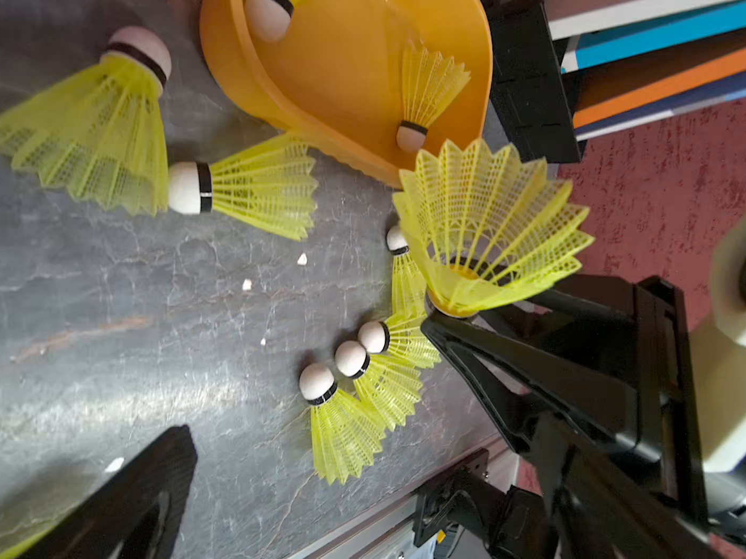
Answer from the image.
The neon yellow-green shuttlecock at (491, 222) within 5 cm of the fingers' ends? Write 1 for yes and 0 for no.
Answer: 0
